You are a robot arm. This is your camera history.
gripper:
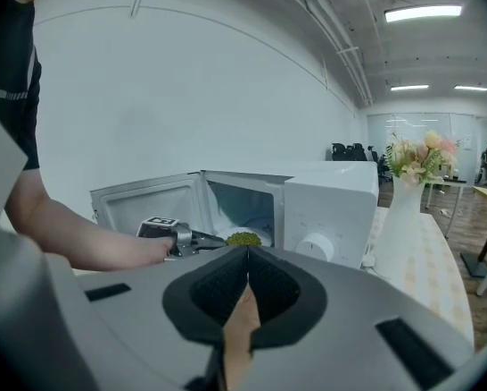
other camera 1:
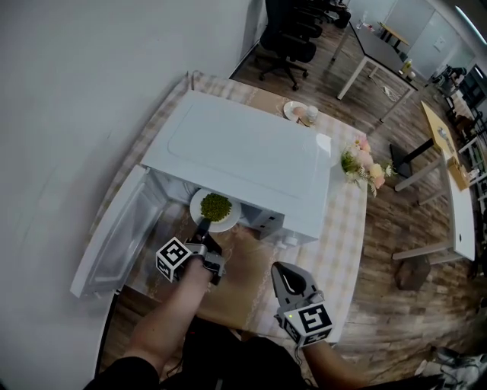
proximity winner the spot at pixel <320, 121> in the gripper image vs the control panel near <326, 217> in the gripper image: the control panel near <326, 217> in the gripper image
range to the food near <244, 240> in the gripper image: 36.8cm
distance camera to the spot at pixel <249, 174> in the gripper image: 24.6cm
